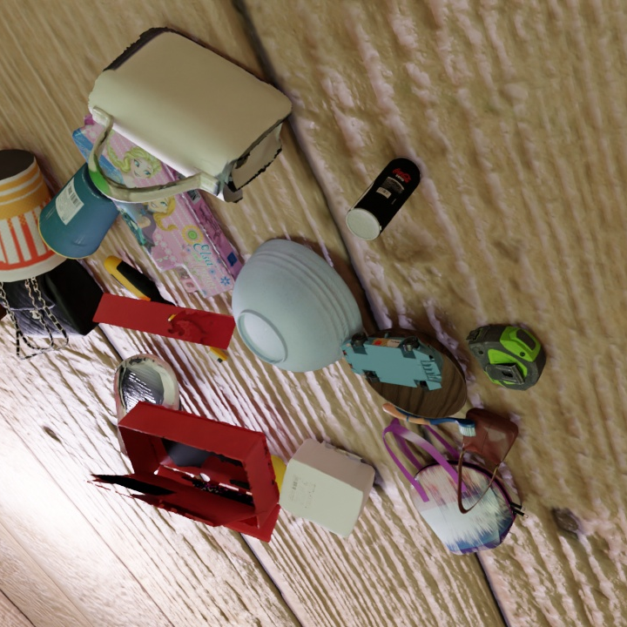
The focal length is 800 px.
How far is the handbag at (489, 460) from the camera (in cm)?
83.8
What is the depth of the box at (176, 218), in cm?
84.1
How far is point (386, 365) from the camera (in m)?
0.761
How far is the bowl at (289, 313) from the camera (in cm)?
82.7
